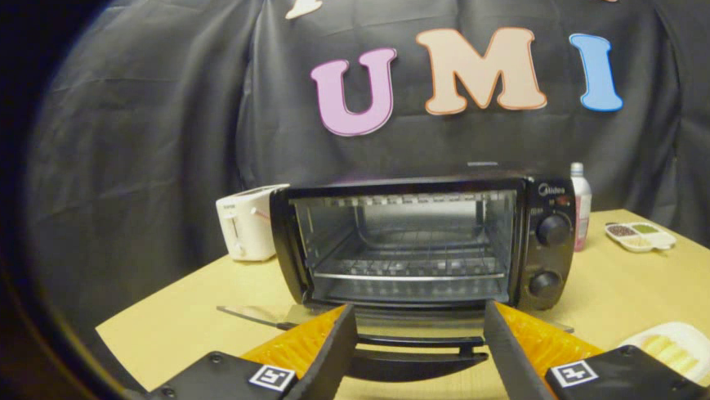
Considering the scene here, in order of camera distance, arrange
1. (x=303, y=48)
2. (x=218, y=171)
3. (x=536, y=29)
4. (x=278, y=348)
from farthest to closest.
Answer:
1. (x=218, y=171)
2. (x=303, y=48)
3. (x=536, y=29)
4. (x=278, y=348)

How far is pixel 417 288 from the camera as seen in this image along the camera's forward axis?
32.8 centimetres

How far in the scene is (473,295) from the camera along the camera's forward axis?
0.291 metres

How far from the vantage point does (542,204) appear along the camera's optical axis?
0.686 feet

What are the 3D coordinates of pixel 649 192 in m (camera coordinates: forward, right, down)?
(0.468, 0.944, -0.037)

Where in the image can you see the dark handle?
(415, 361)

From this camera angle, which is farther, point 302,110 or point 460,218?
point 302,110

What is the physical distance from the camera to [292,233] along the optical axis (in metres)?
0.318

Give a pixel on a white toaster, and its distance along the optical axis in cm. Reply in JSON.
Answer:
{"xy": [247, 222], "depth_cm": 55.0}

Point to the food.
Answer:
(668, 349)

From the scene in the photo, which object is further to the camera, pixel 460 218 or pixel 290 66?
pixel 290 66

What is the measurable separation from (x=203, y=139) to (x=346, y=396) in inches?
39.08

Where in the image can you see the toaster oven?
(428, 243)

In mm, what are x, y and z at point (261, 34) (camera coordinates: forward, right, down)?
(865, -458, -770)

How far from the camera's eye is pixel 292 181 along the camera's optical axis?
92.7 cm

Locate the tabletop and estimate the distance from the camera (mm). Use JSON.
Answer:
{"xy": [632, 284], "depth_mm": 222}

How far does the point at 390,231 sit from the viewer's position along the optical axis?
0.506 meters

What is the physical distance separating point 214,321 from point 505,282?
45.4 centimetres

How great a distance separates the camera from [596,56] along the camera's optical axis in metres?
0.434

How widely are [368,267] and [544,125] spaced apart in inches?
24.95

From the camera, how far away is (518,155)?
626 mm

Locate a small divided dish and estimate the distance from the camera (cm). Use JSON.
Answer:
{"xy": [640, 235], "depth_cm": 31.9}

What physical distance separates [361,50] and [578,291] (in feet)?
2.937
